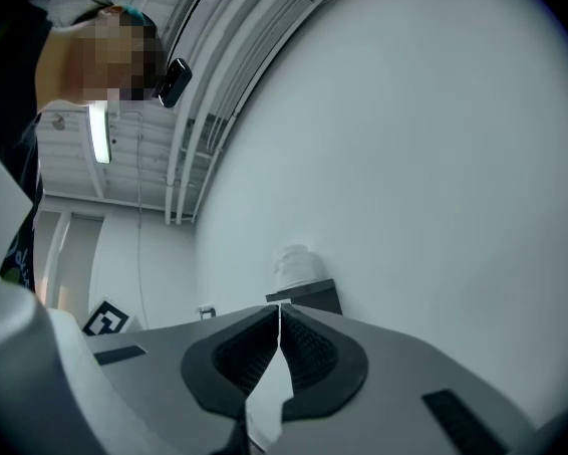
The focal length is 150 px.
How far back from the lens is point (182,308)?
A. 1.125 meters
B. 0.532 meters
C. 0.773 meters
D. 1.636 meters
D. 1.636 meters

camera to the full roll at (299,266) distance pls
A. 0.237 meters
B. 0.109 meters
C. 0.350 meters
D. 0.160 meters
C. 0.350 meters

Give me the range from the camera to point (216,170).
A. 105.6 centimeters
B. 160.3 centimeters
B. 160.3 centimeters

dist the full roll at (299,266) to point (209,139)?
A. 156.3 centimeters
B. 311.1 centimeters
A. 156.3 centimeters

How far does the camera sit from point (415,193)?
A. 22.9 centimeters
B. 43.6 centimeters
A. 22.9 centimeters

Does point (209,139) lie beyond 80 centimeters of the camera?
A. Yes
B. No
A. Yes

